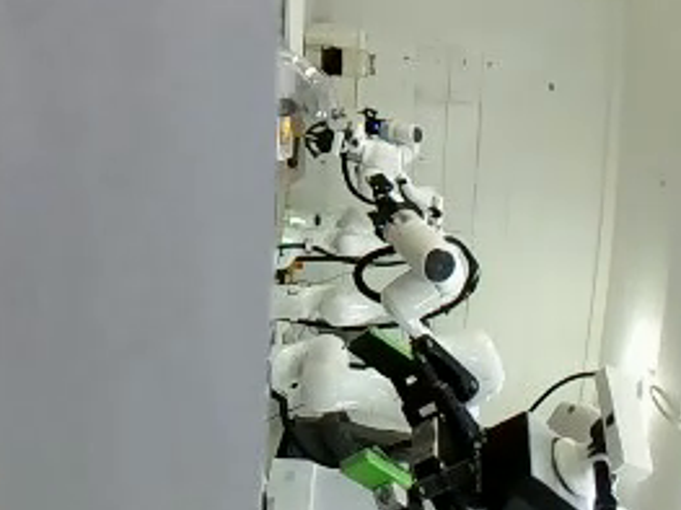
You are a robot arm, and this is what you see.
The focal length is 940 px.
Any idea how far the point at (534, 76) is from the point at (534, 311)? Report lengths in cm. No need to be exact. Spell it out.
One hundred twenty-eight centimetres
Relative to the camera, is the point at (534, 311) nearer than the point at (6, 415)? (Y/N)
N
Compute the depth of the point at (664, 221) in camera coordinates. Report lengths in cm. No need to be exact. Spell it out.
Four hundred forty-two centimetres
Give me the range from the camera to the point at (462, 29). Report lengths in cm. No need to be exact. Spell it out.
Four hundred eighty-eight centimetres
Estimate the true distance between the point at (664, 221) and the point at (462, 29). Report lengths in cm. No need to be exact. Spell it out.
One hundred forty-five centimetres
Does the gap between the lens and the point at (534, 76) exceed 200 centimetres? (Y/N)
Y
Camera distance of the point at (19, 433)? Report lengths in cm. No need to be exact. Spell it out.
Sixteen centimetres
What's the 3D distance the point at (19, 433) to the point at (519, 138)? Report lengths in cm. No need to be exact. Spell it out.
Four hundred ninety-seven centimetres
